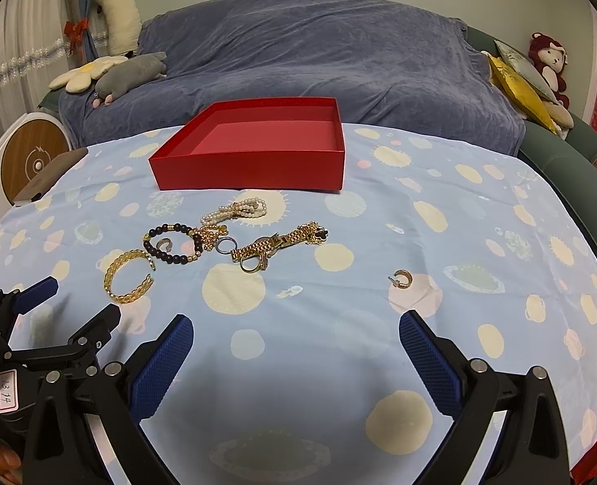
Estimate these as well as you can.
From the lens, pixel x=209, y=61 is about 102.5 centimetres away.
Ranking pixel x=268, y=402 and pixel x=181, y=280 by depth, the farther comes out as pixel x=181, y=280.
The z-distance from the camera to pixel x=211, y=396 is 13.9 centimetres.
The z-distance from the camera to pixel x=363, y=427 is 12.5 centimetres.
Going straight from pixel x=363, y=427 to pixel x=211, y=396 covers 10.1 centimetres.
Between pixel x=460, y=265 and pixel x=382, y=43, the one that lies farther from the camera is pixel x=382, y=43.
